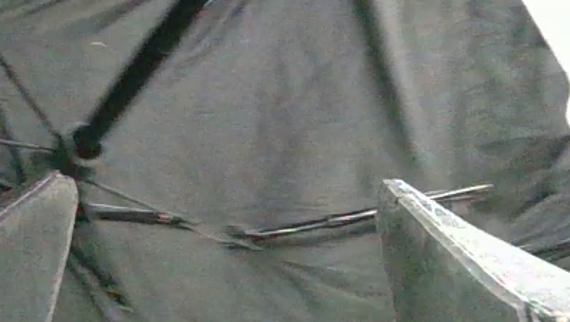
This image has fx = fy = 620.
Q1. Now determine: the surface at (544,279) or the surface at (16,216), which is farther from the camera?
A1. Between the surface at (16,216) and the surface at (544,279), the one that lies farther from the camera is the surface at (16,216).

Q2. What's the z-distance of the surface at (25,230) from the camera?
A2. The distance between the lens and the surface at (25,230) is 4.7 inches.

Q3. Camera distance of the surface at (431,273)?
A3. The estimated depth of the surface at (431,273) from the camera is 4.4 inches.

